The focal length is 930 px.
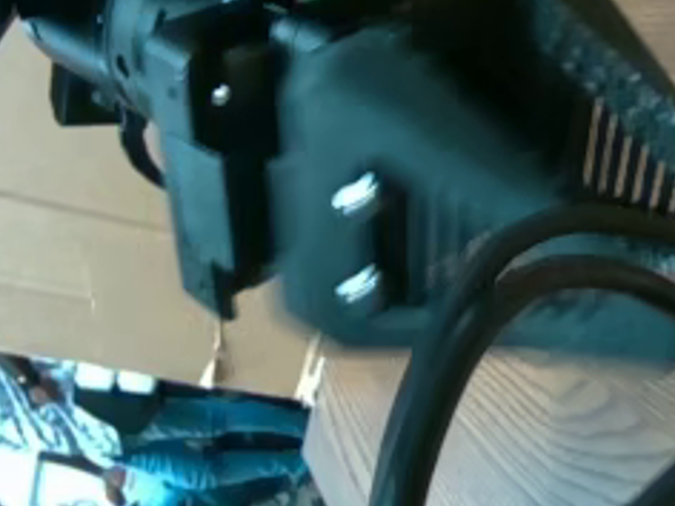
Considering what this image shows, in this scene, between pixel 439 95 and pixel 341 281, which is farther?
pixel 341 281

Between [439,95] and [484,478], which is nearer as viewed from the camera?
[439,95]

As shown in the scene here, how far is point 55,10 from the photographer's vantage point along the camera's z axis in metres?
0.247

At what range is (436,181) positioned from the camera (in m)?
0.161

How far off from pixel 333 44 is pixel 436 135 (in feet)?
0.087

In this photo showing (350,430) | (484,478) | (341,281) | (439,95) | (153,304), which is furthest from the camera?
(153,304)

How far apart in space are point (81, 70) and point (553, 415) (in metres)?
0.340

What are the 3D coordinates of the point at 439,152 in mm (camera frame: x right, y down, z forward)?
(18, -17, 158)

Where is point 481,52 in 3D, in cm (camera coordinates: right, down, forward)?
(3.1, -4.3, 19.8)

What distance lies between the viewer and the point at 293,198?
17.9cm

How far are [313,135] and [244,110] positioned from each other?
0.020 metres

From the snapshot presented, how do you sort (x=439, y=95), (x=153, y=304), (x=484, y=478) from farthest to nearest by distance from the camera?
(x=153, y=304), (x=484, y=478), (x=439, y=95)

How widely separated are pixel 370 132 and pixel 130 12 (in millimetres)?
91

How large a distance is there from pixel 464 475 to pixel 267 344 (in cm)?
41.3

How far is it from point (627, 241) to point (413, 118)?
0.044 m

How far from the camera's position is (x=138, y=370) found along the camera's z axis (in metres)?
0.959

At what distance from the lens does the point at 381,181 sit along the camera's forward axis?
0.169m

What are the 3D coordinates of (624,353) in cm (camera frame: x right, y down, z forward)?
(5.1, 1.8, 15.8)

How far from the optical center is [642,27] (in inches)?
19.46

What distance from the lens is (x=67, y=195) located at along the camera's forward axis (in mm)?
922

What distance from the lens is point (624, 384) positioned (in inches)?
17.41

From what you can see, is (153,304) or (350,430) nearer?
(350,430)

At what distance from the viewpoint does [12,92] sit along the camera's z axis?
0.898 metres
